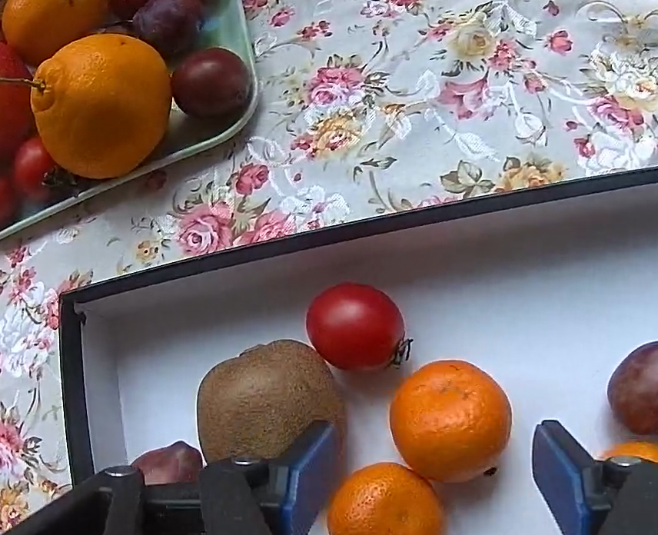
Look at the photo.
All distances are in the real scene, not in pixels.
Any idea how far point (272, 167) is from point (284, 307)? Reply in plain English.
3 inches or so.
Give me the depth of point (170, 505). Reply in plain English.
Depth: 4 inches.
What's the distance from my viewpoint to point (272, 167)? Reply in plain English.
The depth is 11 inches.
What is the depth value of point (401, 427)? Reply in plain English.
8 inches or so.
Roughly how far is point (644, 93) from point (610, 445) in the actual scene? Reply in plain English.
Estimated: 7 inches.
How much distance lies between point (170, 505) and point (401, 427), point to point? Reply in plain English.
They're about 5 inches apart.
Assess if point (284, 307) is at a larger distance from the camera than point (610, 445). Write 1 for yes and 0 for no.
1
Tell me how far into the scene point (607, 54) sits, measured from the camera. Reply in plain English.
Depth: 10 inches.
